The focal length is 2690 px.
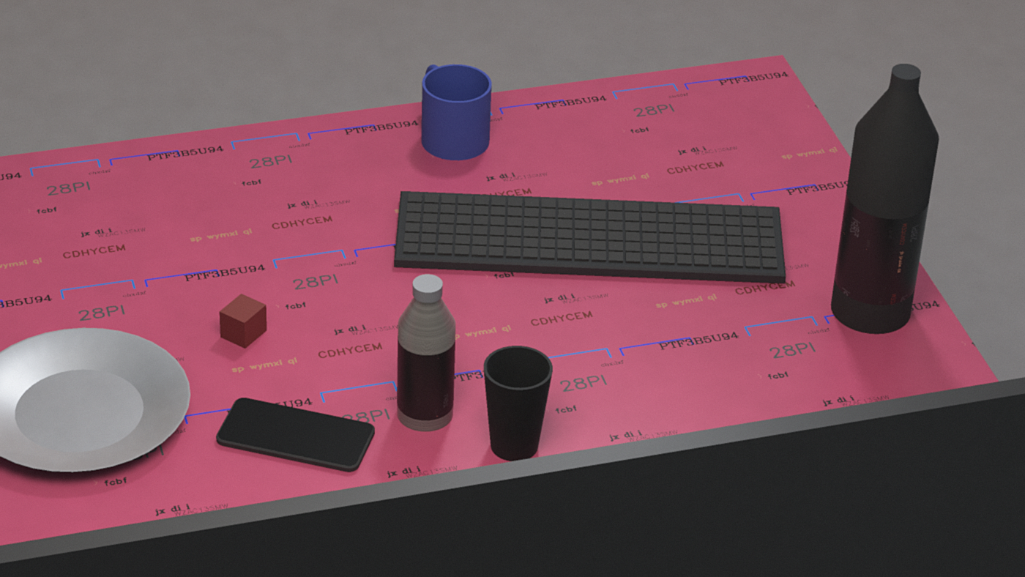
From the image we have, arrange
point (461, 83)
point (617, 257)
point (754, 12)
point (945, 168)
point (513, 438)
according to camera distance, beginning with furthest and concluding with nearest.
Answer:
1. point (754, 12)
2. point (945, 168)
3. point (461, 83)
4. point (617, 257)
5. point (513, 438)

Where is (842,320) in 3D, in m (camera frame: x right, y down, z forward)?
(0.359, 0.035, 2.927)

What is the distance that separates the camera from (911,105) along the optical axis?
9.078 ft

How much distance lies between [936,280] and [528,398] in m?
1.99

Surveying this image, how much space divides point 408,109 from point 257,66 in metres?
1.79

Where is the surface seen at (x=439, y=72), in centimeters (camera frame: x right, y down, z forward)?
(-8.6, -25.3, 315.7)

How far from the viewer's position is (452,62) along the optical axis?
5.01m

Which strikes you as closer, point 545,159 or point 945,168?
point 545,159

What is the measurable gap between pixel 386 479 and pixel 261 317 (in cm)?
26.8

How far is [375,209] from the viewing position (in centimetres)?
306.6

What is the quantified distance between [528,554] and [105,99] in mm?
2796

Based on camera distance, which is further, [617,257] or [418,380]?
[617,257]

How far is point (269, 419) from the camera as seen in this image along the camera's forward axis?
2757 mm

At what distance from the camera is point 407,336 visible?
8.843 ft

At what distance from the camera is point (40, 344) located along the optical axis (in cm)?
282.5

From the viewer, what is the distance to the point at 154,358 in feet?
9.23

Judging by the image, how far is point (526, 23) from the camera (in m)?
5.12
